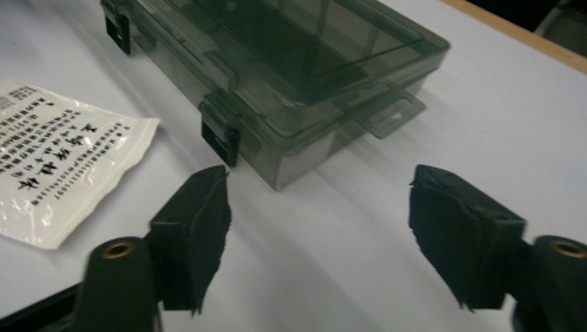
- Quick sanity check: the box @ (277, 76) more than 60mm out from the camera?
- yes
- What is the distance between the camera and the packet @ (62, 172)? No need to be exact.
- roughly 145mm
- How far is the point at (267, 97) from me, looking through this camera? No need to be exact.
- roughly 120mm
- Estimate depth: the point at (395, 134). No need to be exact.
- roughly 197mm
- From where this photo was taken, how far away is the point at (328, 240)? No need to be exact.
- roughly 145mm
- What is the direct line distance between the point at (507, 242) and the point at (571, 22)? No need to be exact.
- roughly 1677mm
